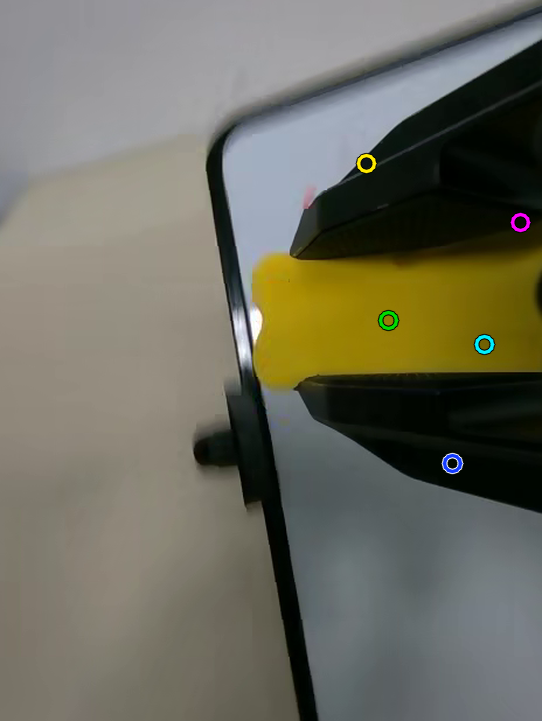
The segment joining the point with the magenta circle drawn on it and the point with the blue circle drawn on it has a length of 1.6 in.
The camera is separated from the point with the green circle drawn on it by 3.5 in.
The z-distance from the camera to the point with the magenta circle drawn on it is 2.9 in.
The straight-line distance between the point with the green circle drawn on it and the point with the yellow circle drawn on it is 1.1 in.
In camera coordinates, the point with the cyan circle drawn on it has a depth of 3.1 in.
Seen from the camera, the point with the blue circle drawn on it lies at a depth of 2.4 in.
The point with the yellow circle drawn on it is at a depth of 2.9 in.
